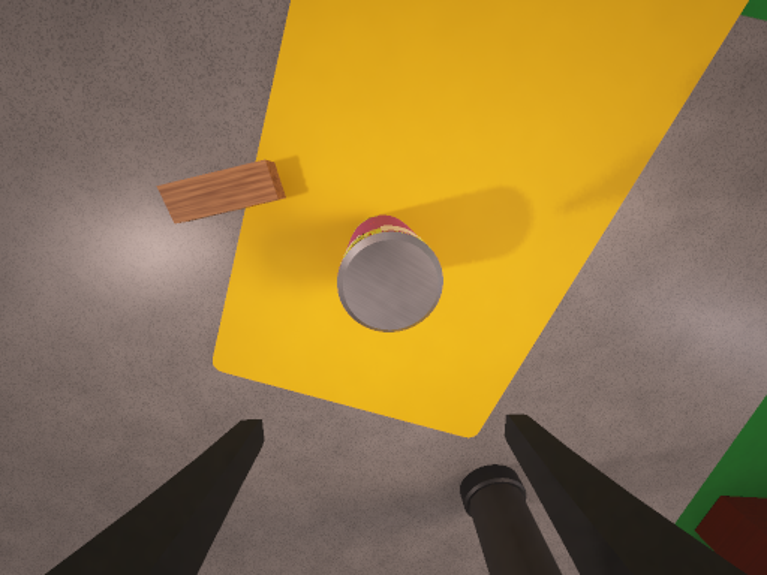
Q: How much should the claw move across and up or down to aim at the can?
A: right by 0.4 cm, then up by 2.8 cm
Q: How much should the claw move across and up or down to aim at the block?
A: left by 13.6 cm, then up by 8.8 cm
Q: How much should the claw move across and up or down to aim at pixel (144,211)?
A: left by 22.6 cm, then up by 7.3 cm
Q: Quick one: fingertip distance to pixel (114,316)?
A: 36.3 cm
